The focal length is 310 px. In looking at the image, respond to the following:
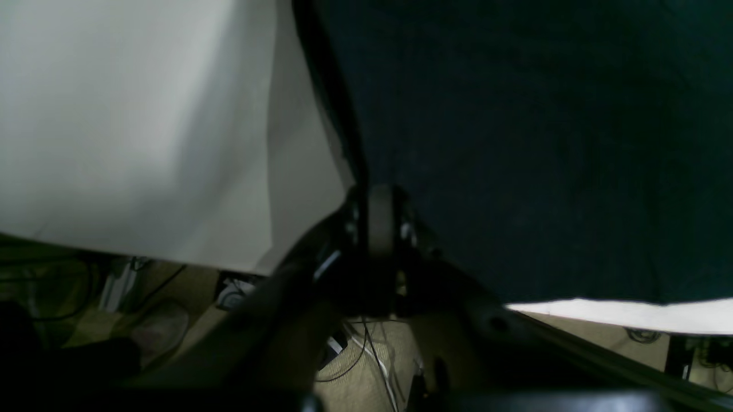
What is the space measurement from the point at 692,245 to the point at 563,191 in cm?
8.9

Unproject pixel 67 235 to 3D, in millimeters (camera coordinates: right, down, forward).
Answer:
(-146, 12, 146)

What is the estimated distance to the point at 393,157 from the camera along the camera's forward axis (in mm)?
154

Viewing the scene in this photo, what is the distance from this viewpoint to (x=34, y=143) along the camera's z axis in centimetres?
14.7

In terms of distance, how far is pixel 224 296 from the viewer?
0.794 metres

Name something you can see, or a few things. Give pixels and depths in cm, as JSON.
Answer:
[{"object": "white tabletop", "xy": [137, 126], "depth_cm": 15.3}, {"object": "black T-shirt", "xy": [538, 142], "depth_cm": 17.0}]

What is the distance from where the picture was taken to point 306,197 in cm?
16.0

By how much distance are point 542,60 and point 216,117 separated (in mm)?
176

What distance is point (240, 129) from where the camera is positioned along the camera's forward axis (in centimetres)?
15.8

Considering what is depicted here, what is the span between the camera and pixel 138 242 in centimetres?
14.9

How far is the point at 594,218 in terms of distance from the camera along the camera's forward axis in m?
0.174

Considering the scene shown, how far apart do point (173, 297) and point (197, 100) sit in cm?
82.3

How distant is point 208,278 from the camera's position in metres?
0.814

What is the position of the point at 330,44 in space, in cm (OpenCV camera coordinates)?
(-2.1, -8.2, 15.5)

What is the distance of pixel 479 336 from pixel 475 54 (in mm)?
153
